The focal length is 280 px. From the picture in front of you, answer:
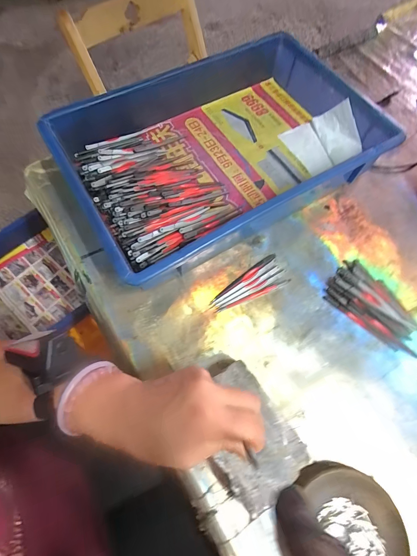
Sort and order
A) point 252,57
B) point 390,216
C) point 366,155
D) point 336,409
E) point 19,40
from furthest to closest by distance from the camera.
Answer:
point 19,40 > point 252,57 > point 390,216 > point 366,155 > point 336,409

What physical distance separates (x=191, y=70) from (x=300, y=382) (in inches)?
18.50

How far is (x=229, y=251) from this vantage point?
15.43 inches

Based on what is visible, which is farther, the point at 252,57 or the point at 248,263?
the point at 252,57

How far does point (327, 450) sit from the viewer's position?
0.30m

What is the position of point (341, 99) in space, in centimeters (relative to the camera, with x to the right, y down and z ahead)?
(20.5, -27.5, 43.4)

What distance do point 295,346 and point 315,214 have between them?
20.0cm

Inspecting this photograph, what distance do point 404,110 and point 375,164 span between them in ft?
0.54

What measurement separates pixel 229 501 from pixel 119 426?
158 millimetres

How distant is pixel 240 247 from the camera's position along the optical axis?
1.293 feet

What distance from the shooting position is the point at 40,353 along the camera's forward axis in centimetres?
22.9

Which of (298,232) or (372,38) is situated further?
(372,38)

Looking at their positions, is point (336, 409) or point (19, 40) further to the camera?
point (19, 40)

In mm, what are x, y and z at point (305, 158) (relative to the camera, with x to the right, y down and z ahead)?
(161, -199, 468)

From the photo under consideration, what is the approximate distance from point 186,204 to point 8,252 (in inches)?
21.98

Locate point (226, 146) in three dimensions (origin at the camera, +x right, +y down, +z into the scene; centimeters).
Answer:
(3.0, -21.6, 46.1)

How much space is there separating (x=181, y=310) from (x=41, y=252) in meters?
0.53

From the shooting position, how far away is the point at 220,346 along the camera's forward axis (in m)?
0.34

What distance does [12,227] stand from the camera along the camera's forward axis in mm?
659

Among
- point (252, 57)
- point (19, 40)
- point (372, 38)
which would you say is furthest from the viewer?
point (19, 40)

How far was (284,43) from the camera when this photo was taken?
47.9 cm

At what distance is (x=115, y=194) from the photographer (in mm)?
375

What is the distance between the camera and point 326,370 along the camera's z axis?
13.19 inches
